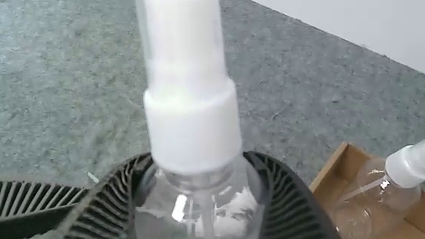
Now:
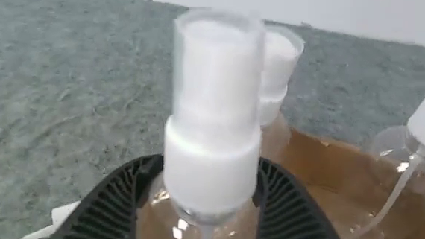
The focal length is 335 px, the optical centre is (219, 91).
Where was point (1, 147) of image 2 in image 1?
hidden
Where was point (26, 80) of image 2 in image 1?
hidden
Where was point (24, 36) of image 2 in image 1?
hidden
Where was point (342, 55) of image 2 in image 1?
out of view
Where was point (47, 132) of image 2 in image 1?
hidden
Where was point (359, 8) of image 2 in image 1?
out of view
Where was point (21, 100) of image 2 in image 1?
hidden
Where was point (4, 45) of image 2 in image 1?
hidden
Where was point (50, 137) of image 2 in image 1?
hidden
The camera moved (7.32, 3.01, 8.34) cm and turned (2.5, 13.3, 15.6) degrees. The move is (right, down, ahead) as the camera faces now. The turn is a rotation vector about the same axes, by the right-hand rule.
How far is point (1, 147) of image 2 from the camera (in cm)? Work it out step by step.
In image 1: hidden, so can't triangulate
Depth by eye ≈ 28.7 cm
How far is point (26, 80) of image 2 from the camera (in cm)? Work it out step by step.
In image 1: hidden, so can't triangulate
Depth by eye ≈ 35.9 cm
